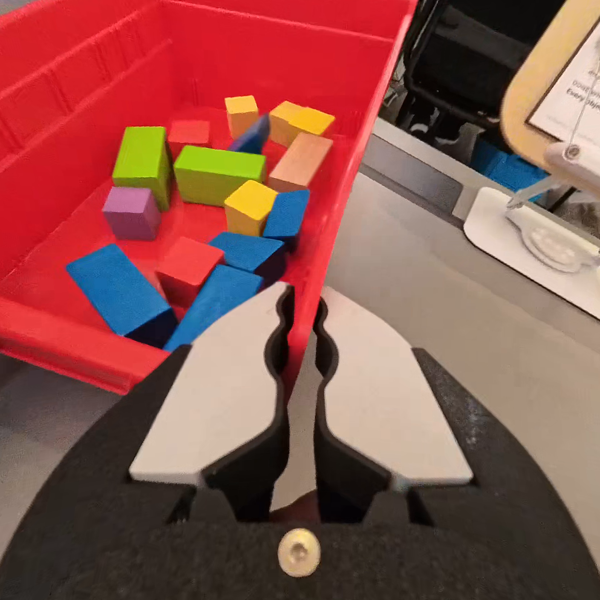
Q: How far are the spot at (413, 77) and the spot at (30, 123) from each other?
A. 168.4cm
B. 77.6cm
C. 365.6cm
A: A.
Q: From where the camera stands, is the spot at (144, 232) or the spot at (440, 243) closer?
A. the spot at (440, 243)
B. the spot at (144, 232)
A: B.
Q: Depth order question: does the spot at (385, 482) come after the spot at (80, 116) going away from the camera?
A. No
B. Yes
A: A.
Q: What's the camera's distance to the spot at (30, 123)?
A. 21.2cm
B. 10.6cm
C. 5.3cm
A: A.
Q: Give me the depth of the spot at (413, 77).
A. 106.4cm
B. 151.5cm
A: B.
